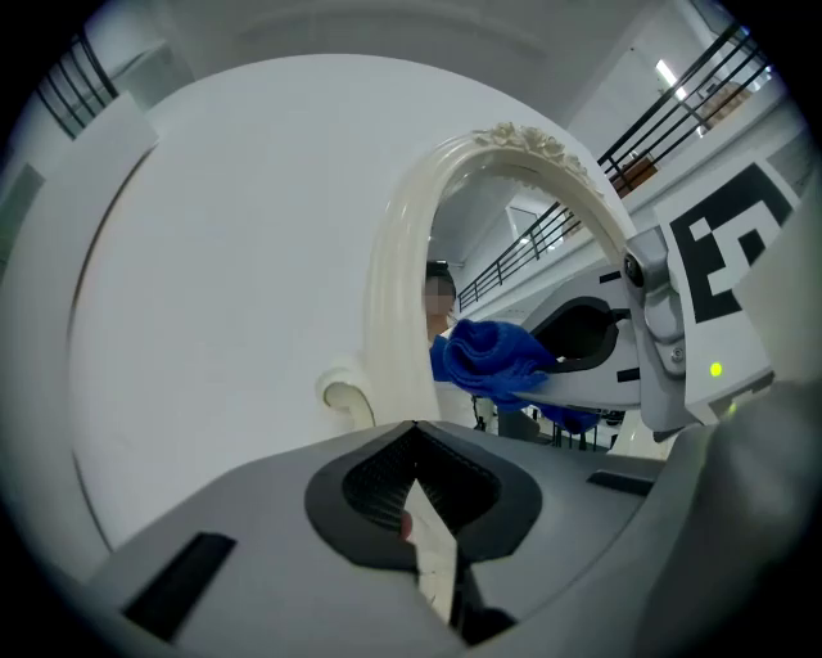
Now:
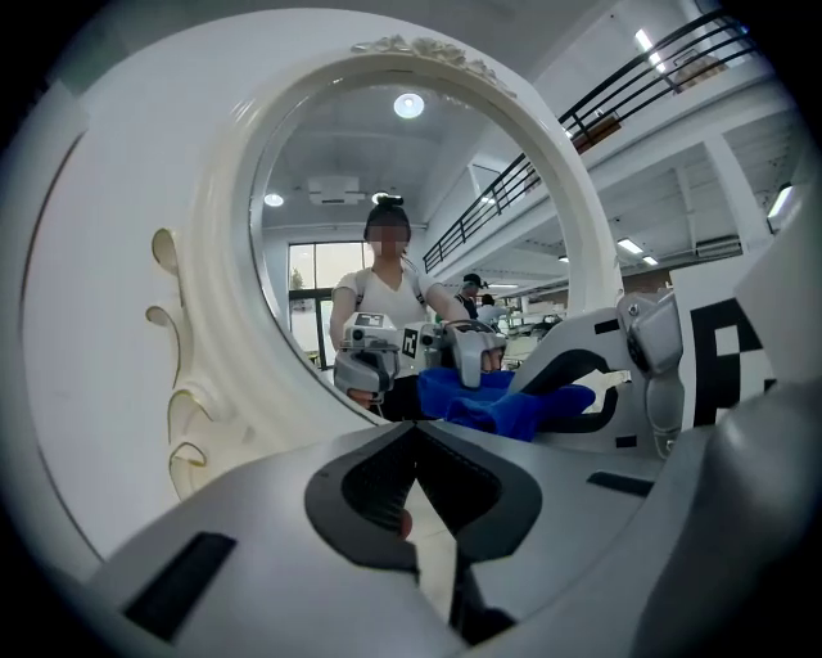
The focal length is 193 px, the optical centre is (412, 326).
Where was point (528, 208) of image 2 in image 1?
[567, 254]
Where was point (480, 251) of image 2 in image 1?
[518, 293]
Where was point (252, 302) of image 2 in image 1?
hidden
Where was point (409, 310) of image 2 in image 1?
hidden
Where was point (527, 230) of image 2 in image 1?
[565, 276]
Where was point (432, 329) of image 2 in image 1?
hidden
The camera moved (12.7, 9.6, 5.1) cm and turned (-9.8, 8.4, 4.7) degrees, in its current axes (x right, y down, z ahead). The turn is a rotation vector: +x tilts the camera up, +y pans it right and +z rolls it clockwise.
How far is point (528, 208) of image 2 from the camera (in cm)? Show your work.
Same point in image 1: (567, 254)
Lens distortion: too large to triangulate
Depth by eye ~ 239.5 cm
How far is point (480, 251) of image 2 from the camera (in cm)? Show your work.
Same point in image 1: (518, 293)
Lens distortion: too large to triangulate
Depth by eye ~ 379.0 cm
